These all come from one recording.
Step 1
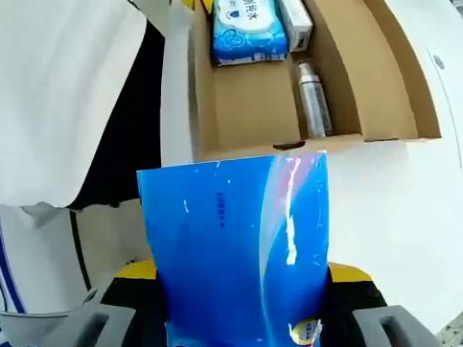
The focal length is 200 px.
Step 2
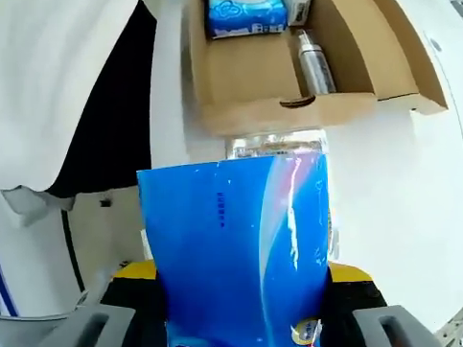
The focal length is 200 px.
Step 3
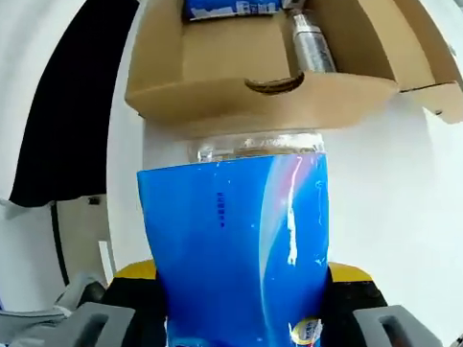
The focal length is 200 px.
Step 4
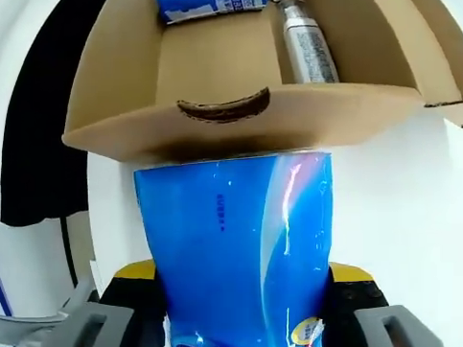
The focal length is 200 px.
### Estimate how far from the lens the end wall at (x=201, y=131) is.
8.5 cm.

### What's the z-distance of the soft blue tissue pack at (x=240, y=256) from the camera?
7.2 cm.

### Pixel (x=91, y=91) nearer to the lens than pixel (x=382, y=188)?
Yep.

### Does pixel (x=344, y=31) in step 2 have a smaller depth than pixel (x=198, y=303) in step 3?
Nope.

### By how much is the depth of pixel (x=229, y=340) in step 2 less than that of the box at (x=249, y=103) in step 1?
19.6 cm.

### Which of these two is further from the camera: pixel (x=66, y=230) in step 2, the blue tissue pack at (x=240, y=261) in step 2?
Pixel (x=66, y=230) in step 2.

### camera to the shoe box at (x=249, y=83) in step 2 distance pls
23.4 cm.

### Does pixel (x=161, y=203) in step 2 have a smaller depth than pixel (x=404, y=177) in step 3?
Yep.

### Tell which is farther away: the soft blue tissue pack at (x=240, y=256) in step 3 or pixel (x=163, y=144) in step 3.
Pixel (x=163, y=144) in step 3.

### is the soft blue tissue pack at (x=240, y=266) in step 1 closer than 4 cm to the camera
Nope.

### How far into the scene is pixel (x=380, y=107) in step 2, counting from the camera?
21.8 cm.

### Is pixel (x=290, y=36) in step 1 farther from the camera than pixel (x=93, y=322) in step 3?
Yep.

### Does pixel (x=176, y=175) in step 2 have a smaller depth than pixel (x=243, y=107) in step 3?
Yep.

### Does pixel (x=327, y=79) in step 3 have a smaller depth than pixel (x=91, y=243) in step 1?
Yep.

